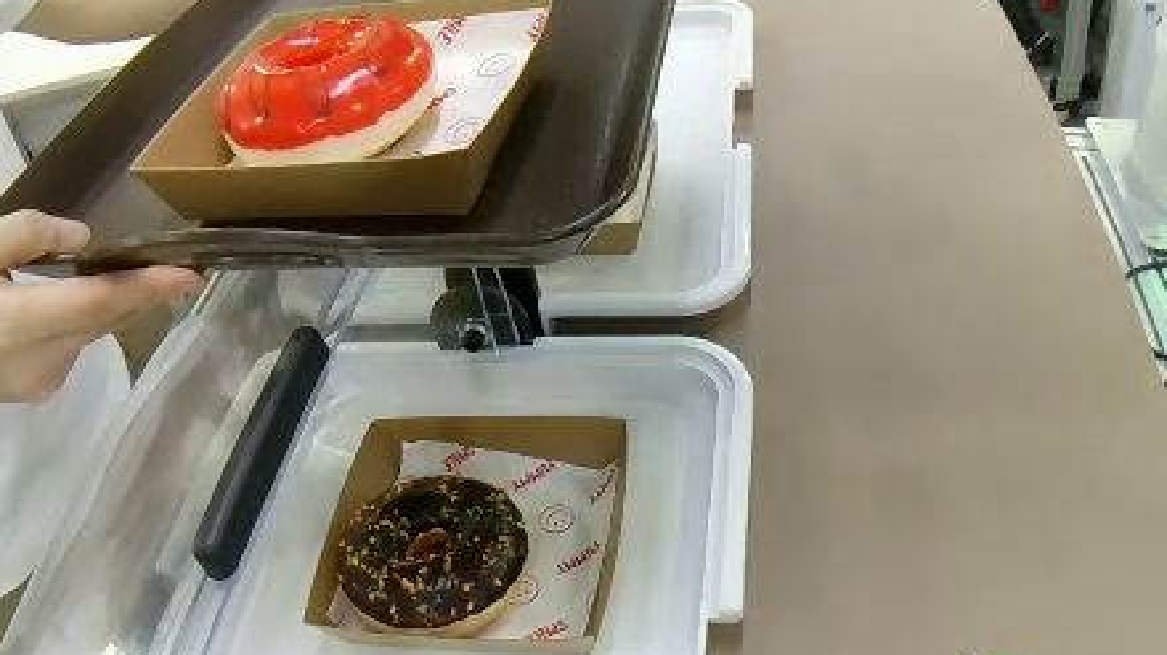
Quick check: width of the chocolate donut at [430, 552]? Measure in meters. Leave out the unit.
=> 0.090
